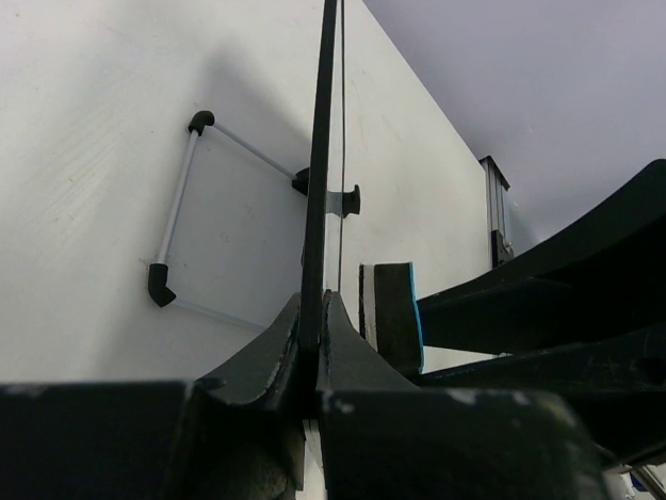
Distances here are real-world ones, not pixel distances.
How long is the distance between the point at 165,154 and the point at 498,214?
2.290 feet

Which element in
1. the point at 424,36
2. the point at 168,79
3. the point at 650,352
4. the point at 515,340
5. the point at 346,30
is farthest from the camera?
the point at 424,36

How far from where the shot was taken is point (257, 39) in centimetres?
41.8

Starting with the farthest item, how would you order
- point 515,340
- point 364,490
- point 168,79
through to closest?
point 168,79 → point 515,340 → point 364,490

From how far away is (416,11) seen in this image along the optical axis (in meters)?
0.728

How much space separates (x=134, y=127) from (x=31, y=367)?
0.528 feet

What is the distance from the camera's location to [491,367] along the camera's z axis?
0.459ft

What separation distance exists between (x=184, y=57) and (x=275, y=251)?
0.561ft

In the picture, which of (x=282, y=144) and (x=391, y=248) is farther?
(x=391, y=248)

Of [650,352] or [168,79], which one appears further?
[168,79]

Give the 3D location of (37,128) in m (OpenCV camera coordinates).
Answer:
(-0.163, -0.067, 0.229)

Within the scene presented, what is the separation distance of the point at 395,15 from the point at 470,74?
0.175 metres

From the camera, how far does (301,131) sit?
16.46 inches

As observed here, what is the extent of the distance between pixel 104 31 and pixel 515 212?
2.823 feet

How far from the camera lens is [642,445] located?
13.8cm

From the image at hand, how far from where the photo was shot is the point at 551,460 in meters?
0.030

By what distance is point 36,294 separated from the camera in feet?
0.658

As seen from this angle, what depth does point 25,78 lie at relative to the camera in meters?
0.233

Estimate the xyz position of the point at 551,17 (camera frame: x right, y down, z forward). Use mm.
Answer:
(362, -385, 692)

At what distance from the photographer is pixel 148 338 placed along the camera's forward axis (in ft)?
0.766

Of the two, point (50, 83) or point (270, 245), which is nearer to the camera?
point (50, 83)

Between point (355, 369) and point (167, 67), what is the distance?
12.26 inches

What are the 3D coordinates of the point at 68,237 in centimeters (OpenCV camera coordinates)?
(-14.1, -0.7, 22.1)
